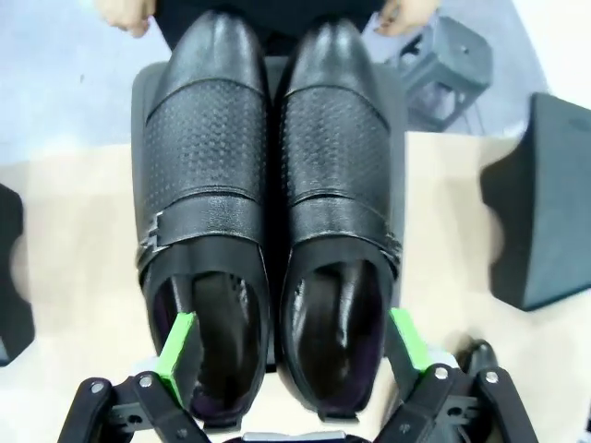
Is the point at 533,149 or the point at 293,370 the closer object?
the point at 293,370

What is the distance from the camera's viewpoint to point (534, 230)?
29.9 cm

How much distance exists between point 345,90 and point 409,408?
6.95 inches

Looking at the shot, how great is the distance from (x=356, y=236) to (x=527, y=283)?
0.280m

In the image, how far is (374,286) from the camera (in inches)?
6.59

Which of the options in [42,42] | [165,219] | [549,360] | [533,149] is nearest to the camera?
[165,219]

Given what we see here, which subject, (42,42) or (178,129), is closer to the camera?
(178,129)

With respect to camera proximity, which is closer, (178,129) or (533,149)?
(178,129)

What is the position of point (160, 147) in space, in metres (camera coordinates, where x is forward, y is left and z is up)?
(0.180, 0.078, 0.046)

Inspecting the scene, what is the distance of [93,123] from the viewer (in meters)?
1.028

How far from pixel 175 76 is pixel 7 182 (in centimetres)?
29.0

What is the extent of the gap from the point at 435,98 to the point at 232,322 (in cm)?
134.7

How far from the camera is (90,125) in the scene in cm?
102.5

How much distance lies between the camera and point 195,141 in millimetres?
172

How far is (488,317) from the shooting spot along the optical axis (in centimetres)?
36.9

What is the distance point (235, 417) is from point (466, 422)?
13.8 cm

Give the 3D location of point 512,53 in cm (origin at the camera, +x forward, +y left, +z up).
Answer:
(134.9, -117.1, 93.2)

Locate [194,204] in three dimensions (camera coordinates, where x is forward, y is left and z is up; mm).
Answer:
(159, 49, 11)

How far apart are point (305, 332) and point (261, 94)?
0.140 m

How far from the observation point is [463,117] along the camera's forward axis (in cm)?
123.0

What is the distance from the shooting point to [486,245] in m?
0.377

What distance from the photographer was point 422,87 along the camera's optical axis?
1.110 metres

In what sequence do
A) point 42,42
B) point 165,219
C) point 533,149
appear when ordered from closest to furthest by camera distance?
1. point 165,219
2. point 533,149
3. point 42,42
